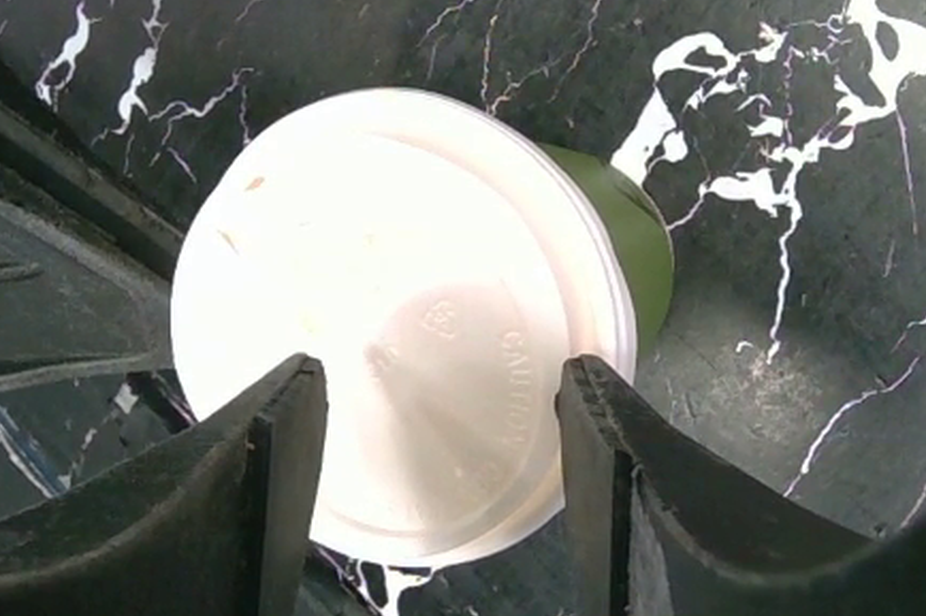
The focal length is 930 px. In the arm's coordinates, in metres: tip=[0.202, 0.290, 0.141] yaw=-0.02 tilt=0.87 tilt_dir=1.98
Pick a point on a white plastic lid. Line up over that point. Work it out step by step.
White plastic lid: pixel (397, 250)
Where the gripper would land: (453, 366)
Offset right in the image ≈ -0.010 m
Offset up in the image ≈ 0.019 m
Image right, in the arm's axes = (cos(yaw), sin(yaw)) = (cos(-0.02), sin(-0.02)) = (1.000, -0.020)
Image up, in the arm's axes = (-sin(yaw), cos(yaw)) = (0.020, 1.000)
Move = offset right × image right + offset up × image up = -0.010 × (1.000, -0.020) + 0.019 × (0.020, 1.000) = (-0.010, 0.019) m
Goal = tip + move = (0.202, 0.290) + (-0.010, 0.019) = (0.192, 0.309) m
Length of the move = √((-0.010)² + 0.019²) = 0.021 m
Lined up before moving (within 0.02 m)? 0.021 ≥ 0.02, so no
